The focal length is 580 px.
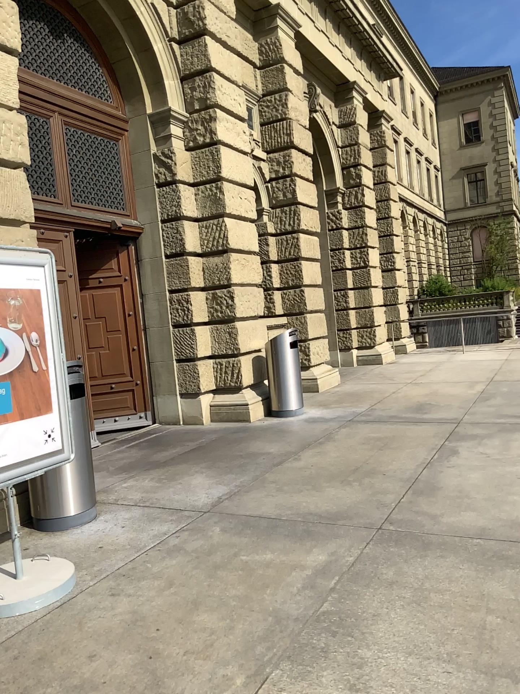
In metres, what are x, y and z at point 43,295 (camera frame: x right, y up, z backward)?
(-1.34, 0.27, -3.58)

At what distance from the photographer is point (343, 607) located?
291cm

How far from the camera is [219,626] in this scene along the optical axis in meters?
2.82

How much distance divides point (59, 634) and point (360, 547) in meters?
1.78

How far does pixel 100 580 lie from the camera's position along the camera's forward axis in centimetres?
344

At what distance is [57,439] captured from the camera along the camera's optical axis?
3.71 metres

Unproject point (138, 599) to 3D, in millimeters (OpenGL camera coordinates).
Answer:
(-662, -1422, -3166)

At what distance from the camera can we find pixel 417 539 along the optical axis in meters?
3.62

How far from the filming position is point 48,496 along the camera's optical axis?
171 inches

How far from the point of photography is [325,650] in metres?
2.55

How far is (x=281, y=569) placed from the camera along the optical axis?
11.0 feet

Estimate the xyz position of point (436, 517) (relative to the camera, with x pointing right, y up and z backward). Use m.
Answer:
(1.19, -1.20, -3.88)

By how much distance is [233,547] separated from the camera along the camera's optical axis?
3725mm

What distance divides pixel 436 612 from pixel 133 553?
1961mm
